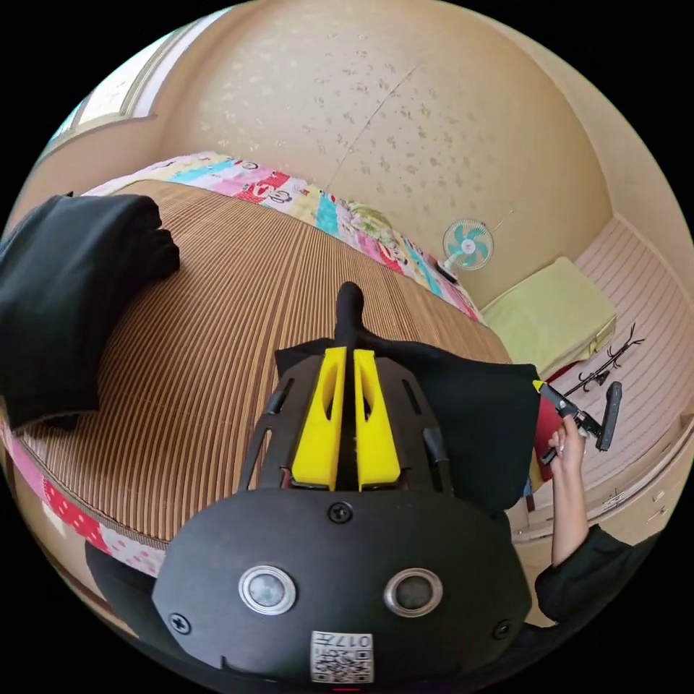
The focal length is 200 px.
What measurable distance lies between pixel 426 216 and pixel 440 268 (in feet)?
1.692

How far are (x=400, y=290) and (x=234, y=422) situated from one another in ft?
2.633

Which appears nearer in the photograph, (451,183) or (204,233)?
(204,233)

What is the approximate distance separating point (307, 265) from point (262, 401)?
44.5 centimetres

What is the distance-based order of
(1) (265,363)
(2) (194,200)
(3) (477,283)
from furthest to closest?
(3) (477,283) > (2) (194,200) > (1) (265,363)

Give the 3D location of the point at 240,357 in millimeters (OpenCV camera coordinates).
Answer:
(-181, 7, 305)

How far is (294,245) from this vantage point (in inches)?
24.06

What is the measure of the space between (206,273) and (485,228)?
1.893m

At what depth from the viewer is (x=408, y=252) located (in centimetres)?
141.2

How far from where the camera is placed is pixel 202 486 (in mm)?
172

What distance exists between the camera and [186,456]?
0.597 ft

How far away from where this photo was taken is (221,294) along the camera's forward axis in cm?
35.3

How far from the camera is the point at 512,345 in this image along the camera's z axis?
2073mm

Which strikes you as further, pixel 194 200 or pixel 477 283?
pixel 477 283

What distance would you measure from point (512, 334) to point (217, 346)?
288.2 cm

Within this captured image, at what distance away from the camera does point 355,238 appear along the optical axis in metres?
1.009

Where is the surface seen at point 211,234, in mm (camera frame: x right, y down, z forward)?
(-393, -333, 436)

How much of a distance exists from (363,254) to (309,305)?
21.29 inches

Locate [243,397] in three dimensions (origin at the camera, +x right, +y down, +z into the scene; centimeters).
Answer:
(-15.7, 6.5, 27.1)

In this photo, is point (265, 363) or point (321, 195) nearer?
point (265, 363)

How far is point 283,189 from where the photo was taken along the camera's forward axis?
949 mm

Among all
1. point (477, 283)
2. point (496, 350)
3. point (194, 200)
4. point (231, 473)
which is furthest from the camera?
point (477, 283)

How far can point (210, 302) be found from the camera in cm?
32.8
